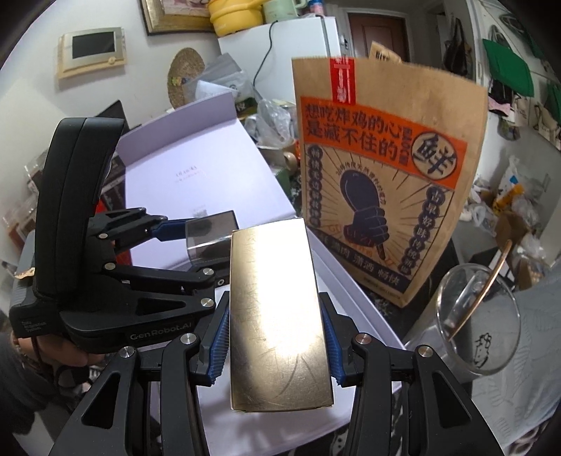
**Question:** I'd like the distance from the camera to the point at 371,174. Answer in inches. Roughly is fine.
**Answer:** Approximately 6 inches

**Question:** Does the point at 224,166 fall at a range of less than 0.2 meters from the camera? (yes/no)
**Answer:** No

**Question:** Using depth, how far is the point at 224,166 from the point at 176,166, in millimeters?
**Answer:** Approximately 80 millimeters

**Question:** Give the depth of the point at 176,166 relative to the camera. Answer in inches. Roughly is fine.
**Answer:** Approximately 12 inches

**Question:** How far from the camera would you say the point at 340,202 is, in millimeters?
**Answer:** Approximately 203 millimeters

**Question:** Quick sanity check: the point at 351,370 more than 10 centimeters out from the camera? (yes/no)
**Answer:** No

